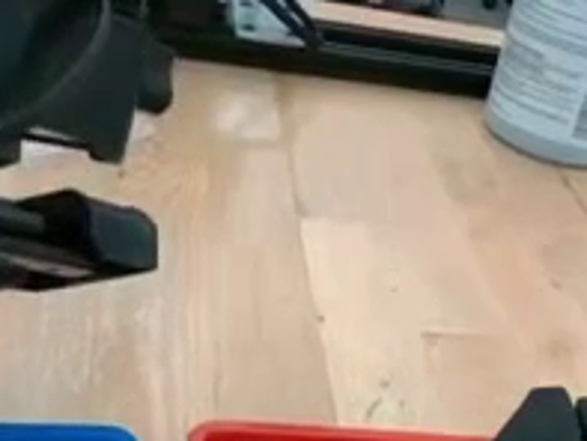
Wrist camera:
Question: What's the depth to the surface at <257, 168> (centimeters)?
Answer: approx. 56.5 cm

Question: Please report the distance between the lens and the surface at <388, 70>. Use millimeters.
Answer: approx. 706 mm

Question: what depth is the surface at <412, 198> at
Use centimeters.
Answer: approx. 56.0 cm

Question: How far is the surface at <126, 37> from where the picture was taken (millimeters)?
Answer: approx. 235 mm

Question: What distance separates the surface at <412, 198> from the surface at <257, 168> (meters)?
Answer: approx. 0.090 m

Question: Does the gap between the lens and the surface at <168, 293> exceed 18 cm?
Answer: yes

